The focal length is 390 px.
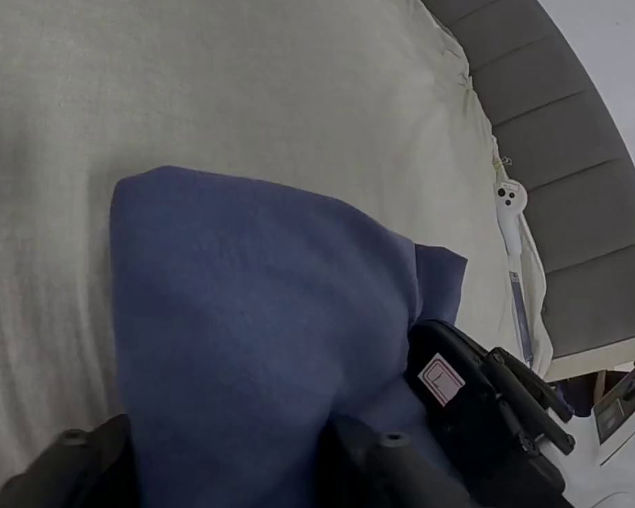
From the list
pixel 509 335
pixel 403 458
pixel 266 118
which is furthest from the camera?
pixel 509 335

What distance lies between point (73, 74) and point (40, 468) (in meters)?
0.121

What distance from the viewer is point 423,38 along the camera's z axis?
2.155 ft

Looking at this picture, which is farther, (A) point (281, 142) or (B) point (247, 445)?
(A) point (281, 142)

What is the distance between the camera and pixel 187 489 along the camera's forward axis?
0.085 m

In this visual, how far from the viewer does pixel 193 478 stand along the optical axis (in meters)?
0.086

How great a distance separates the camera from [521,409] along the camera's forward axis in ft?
0.504

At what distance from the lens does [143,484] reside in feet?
0.277

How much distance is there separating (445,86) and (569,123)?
0.308 m

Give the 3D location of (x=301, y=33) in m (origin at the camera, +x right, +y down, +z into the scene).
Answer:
(-0.006, -0.155, 0.248)

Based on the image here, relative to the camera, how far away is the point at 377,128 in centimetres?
30.3

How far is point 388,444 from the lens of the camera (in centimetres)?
9.1

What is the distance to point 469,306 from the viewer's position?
0.383 meters

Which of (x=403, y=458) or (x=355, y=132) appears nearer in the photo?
(x=403, y=458)

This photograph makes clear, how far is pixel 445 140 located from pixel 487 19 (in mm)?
586

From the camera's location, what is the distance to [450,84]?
65.8cm

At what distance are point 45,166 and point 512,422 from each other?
8.08 inches

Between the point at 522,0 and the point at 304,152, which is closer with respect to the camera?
the point at 304,152

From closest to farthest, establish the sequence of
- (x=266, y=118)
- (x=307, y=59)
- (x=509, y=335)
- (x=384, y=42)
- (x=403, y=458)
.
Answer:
(x=403, y=458)
(x=266, y=118)
(x=307, y=59)
(x=384, y=42)
(x=509, y=335)

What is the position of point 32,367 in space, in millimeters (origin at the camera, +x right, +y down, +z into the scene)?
(-73, 31, 79)

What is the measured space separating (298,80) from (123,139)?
13.8 centimetres

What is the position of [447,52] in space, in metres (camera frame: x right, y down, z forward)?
(0.302, -0.434, 0.766)

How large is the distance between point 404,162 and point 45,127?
0.944 ft
